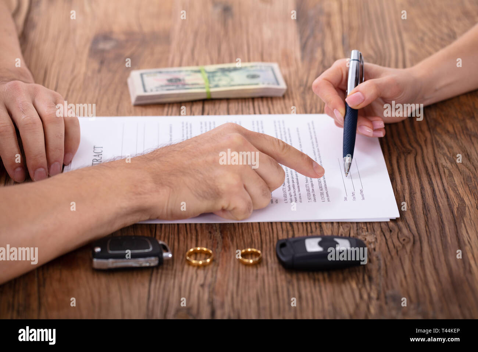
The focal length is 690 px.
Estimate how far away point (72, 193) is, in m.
0.528
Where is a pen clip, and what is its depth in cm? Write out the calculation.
Position in the image: (355, 71)
Opposite edges: (347, 95), (358, 50)
Size in the image = √((358 - 347)² + (95 - 50)²) = 46 px
Physical size ≈ 4.2 cm
Depth = focal length × physical size / size in the image = 690 × 4.2 / 46 = 63.0 cm
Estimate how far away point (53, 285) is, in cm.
51.6
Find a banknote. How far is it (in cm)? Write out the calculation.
Position in the image: (206, 82)
Opposite edges: (129, 87), (282, 78)
Size in the image = √((282 - 129)² + (87 - 78)²) = 153 px
Physical size ≈ 15.8 cm
Depth = focal length × physical size / size in the image = 690 × 15.8 / 153 = 71.3 cm
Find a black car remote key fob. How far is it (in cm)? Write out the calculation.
Position in the image: (321, 252)
Opposite edges: (276, 253), (366, 252)
Size in the image = √((366 - 276)² + (253 - 252)²) = 90 px
Physical size ≈ 6.9 cm
Depth = focal length × physical size / size in the image = 690 × 6.9 / 90 = 52.9 cm
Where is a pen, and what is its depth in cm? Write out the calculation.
Position in the image: (350, 111)
Opposite edges: (346, 176), (356, 50)
Size in the image = √((356 - 346)² + (176 - 50)²) = 126 px
Physical size ≈ 11.6 cm
Depth = focal length × physical size / size in the image = 690 × 11.6 / 126 = 63.5 cm
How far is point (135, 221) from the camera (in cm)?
55.0
